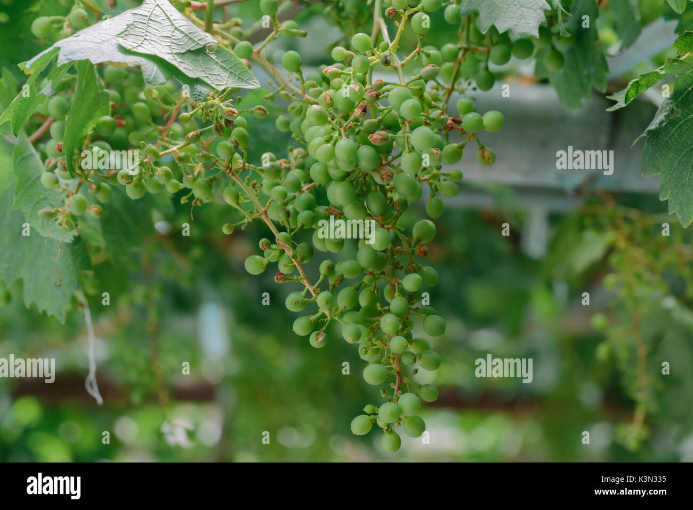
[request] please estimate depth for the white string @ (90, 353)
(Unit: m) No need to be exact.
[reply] 0.47 m
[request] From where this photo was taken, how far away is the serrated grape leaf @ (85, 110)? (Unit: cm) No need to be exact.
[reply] 42 cm
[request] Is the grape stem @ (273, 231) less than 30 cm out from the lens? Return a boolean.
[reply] false
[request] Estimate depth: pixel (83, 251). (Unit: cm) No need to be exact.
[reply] 47 cm
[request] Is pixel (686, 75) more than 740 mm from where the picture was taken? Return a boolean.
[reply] false
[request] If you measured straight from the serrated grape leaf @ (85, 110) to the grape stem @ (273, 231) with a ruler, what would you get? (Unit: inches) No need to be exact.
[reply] 4 in
